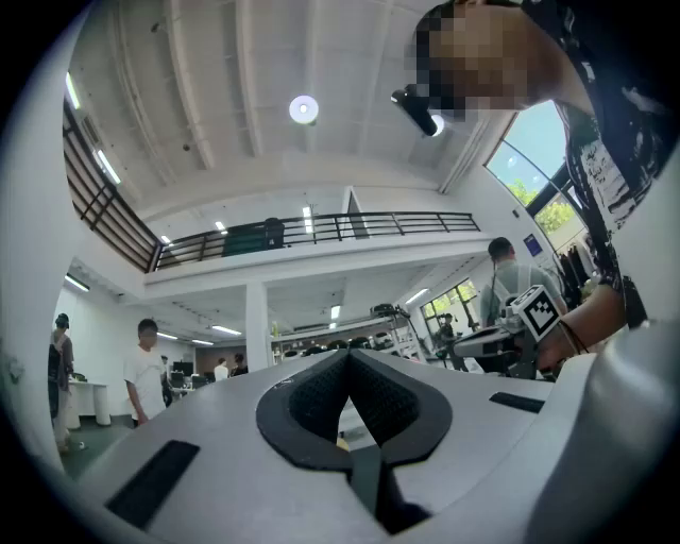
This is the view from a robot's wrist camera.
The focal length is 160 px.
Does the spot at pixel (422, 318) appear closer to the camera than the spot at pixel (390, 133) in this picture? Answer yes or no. no
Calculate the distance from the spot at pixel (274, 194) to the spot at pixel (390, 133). 4.24 metres
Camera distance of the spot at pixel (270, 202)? 5.28 metres
